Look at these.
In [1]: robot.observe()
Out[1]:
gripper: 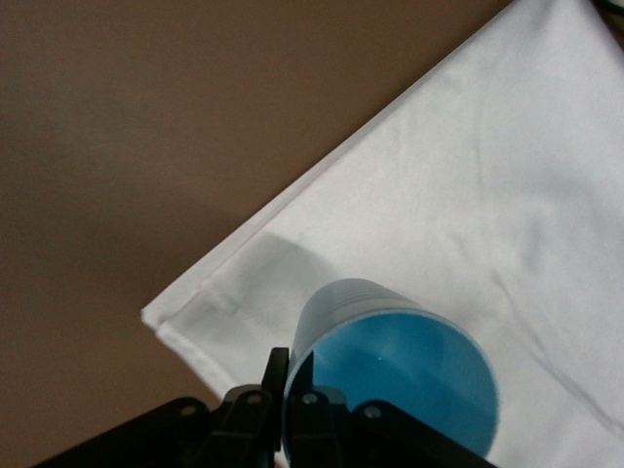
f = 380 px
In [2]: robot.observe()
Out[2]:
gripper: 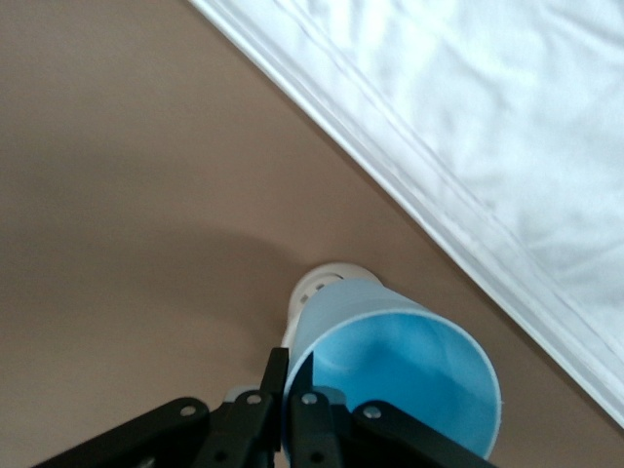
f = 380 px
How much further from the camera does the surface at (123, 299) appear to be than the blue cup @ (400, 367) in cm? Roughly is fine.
13 centimeters
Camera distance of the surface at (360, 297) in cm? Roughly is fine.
16 centimeters
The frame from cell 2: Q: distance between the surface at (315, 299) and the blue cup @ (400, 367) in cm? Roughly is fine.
6 centimeters
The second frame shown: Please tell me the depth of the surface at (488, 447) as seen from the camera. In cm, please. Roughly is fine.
14 centimeters
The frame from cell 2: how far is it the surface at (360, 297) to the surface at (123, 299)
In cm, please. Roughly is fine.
25 centimeters
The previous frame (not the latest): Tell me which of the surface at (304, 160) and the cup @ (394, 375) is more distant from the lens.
the surface at (304, 160)
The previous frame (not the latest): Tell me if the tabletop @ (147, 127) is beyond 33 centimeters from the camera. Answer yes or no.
no
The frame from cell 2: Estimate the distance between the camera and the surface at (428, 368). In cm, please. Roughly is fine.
18 centimeters
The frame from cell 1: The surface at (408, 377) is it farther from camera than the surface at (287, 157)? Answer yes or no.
no
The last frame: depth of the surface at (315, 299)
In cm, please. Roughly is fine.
19 centimeters
